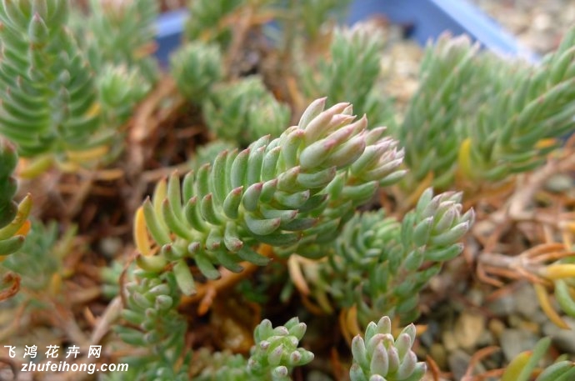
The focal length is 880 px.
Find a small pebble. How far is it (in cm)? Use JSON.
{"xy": [517, 342], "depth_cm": 23.6}
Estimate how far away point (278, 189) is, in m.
0.18
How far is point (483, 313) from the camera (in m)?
0.24
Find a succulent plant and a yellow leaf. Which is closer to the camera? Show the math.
Succulent plant: pixel (267, 194), depth ≈ 18.2 cm
Yellow leaf: pixel (141, 233), depth ≈ 20.5 cm
Comparison: 18.2 < 20.5
Closer: succulent plant
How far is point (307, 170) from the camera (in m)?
0.18
